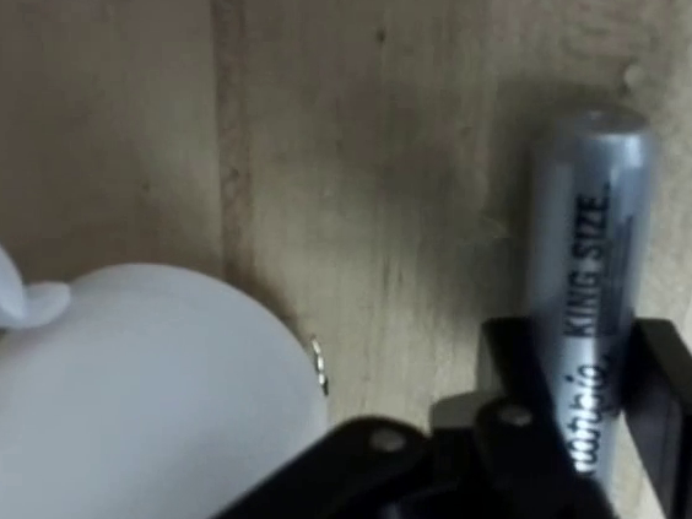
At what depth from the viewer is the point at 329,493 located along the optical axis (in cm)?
10.7

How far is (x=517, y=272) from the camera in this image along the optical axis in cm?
17.5

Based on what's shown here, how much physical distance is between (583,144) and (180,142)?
72 millimetres

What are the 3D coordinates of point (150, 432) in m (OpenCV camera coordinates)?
(-0.029, 0.026, 0.135)

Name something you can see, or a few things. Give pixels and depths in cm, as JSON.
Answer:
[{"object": "marker", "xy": [592, 238], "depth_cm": 14.9}]

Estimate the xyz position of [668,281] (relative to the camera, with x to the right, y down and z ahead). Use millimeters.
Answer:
(64, 4, 174)

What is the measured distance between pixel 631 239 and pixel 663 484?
0.134 ft

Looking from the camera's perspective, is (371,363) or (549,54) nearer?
(549,54)

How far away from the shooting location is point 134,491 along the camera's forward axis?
0.408ft

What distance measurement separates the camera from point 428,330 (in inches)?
7.21

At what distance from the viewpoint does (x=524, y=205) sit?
0.553ft

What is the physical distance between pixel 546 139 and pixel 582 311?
0.100ft

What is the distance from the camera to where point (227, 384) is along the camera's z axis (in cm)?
15.2

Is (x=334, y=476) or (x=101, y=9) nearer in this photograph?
(x=334, y=476)

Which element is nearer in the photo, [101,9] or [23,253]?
[101,9]

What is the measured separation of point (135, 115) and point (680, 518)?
0.116 m

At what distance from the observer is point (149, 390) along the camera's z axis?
14.2 centimetres

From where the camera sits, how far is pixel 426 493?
116 millimetres
